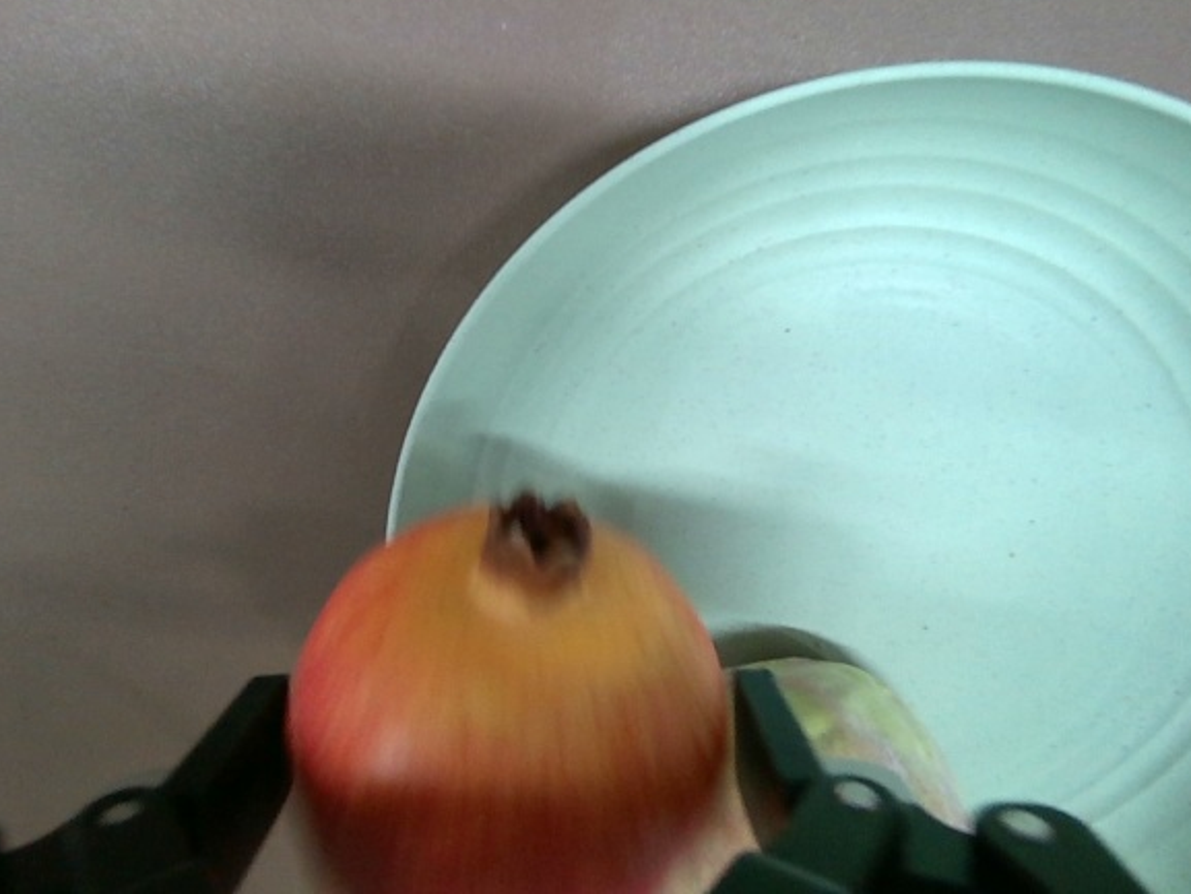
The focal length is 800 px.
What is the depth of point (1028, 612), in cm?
19.2
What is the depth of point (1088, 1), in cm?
15.8
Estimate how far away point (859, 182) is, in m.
0.165
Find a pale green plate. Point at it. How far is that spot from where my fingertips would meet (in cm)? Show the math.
Where the fingertips would meet: at (513, 692), depth ~ 16.4 cm
Pale green plate: at (872, 345), depth ~ 17.8 cm
Ahead = object depth - fingertip depth = 17.8 - 16.4 = 1.4 cm
Right of the fingertips ~ 7.9 cm
Down from the fingertips ~ -7.2 cm
Distance = sqrt(ahead**2 + right**2 + down**2) = sqrt(1.4**2 + 7.9**2 + (-7.2)**2) = 10.8 cm
